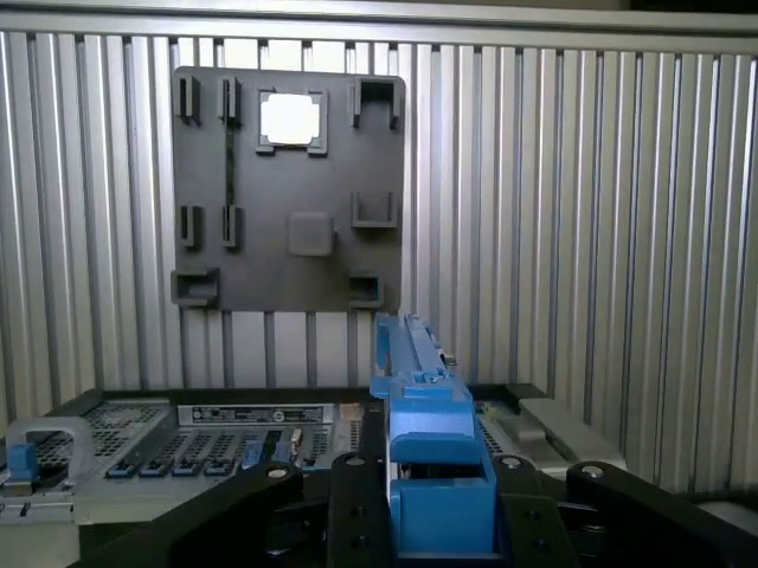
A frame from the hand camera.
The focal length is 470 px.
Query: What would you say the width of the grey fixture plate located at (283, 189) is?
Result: 20.8 centimetres
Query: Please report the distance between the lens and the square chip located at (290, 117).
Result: 41.8 centimetres
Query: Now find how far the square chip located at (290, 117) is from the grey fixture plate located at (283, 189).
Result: 6.4 centimetres
